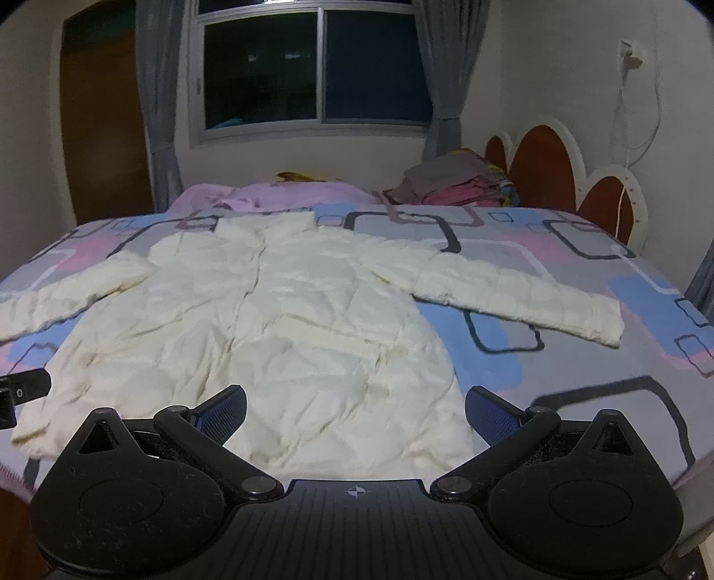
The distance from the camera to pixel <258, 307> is 0.40 metres.
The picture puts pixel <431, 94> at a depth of 1.79 metres.
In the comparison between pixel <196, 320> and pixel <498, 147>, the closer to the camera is pixel <196, 320>.
